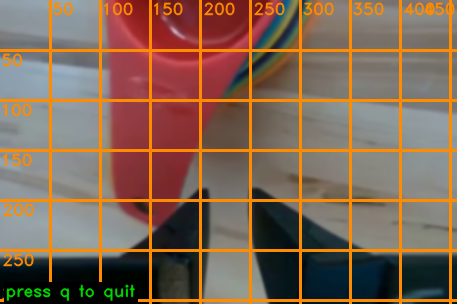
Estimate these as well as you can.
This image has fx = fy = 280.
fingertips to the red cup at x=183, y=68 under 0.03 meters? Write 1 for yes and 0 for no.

0

